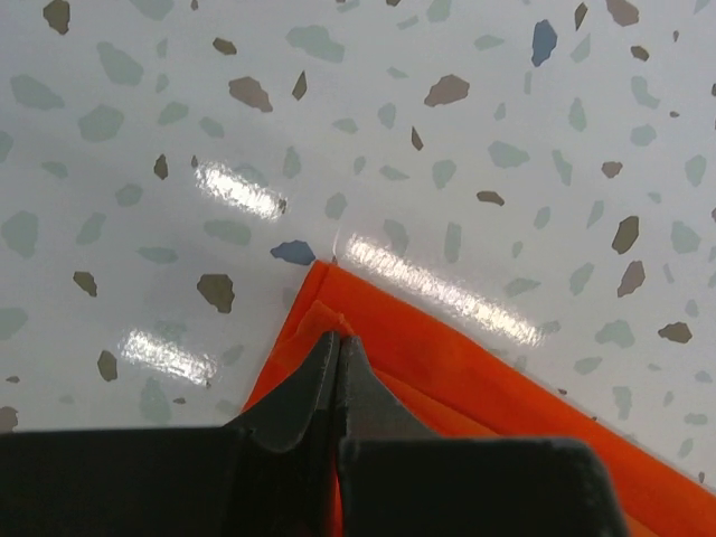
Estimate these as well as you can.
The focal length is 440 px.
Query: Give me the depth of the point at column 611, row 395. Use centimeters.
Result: 22.6 centimetres
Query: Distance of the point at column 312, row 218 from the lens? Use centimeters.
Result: 19.9 centimetres
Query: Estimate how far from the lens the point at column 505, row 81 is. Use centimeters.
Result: 20.6 centimetres
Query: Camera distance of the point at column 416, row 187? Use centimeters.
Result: 20.4 centimetres
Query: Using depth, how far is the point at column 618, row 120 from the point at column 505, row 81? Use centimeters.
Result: 6.2 centimetres
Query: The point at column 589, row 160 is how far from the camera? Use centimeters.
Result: 21.4 centimetres
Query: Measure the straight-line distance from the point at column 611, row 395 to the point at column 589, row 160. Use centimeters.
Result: 12.2 centimetres
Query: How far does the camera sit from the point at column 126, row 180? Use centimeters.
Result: 18.8 centimetres
